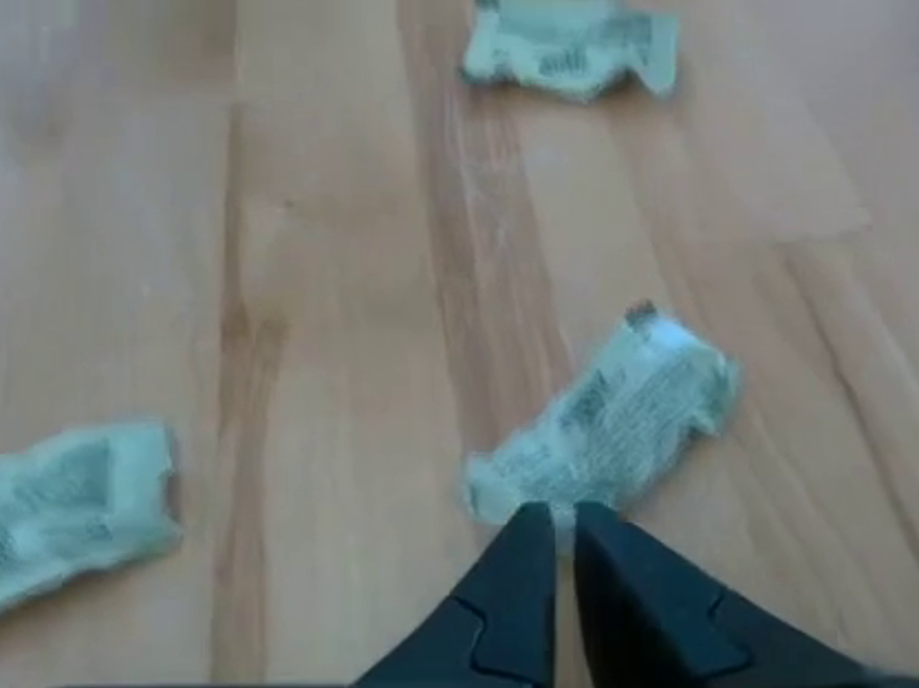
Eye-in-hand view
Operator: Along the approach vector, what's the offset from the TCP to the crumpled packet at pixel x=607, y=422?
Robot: 1.7 centimetres
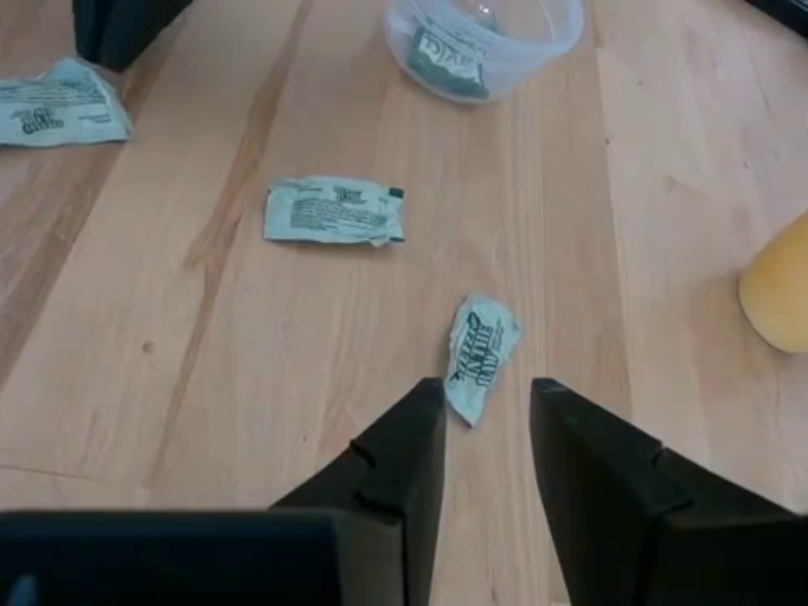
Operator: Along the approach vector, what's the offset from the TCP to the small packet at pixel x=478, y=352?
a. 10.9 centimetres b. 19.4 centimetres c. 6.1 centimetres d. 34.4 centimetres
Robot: a
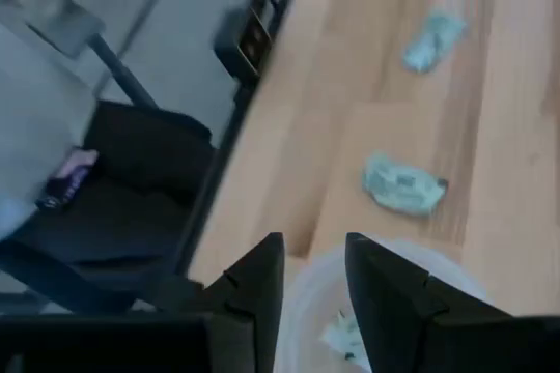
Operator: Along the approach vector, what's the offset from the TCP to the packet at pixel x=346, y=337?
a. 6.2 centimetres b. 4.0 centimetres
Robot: a
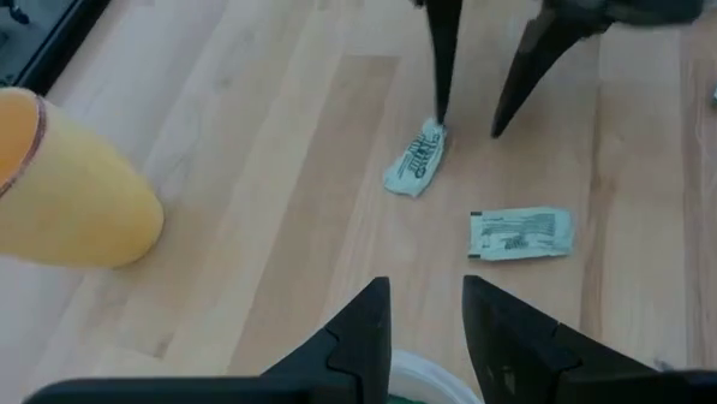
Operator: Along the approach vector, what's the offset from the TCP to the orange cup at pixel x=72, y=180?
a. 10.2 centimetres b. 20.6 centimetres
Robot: a
